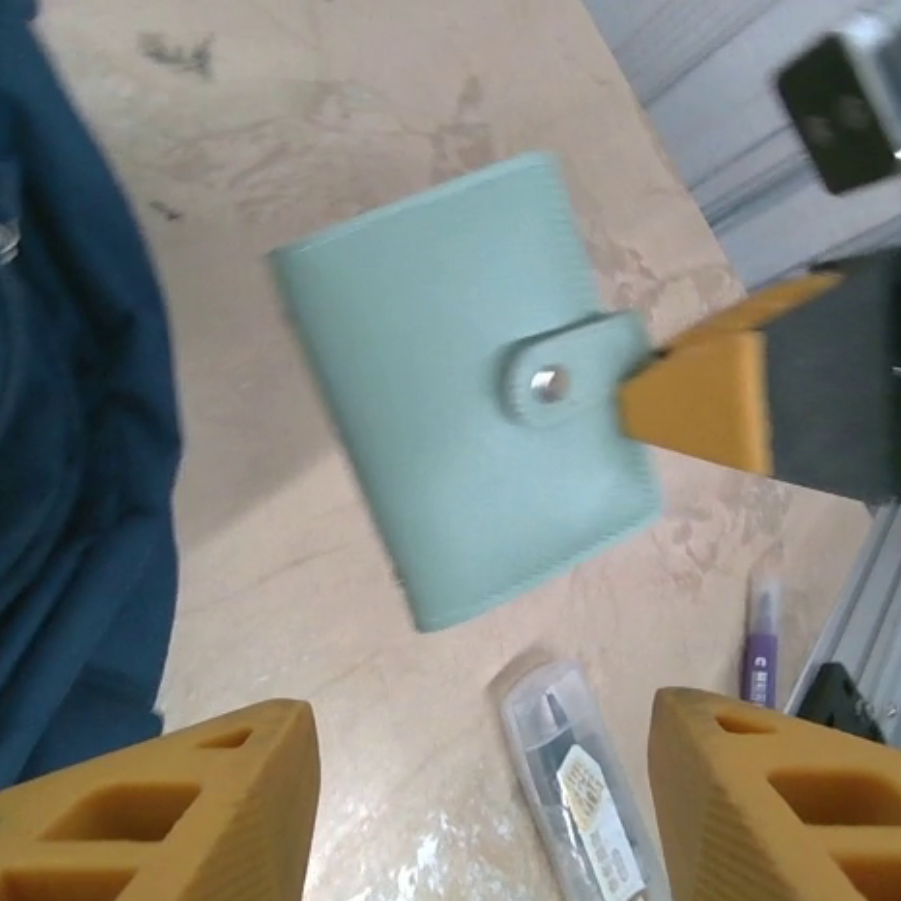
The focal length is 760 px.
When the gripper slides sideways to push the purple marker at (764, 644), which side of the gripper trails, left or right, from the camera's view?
Left
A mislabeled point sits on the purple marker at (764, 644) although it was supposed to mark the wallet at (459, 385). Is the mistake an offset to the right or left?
Right
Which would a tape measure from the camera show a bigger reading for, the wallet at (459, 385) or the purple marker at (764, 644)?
The purple marker
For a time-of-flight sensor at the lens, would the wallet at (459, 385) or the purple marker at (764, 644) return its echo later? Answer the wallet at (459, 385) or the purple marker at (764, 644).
The purple marker
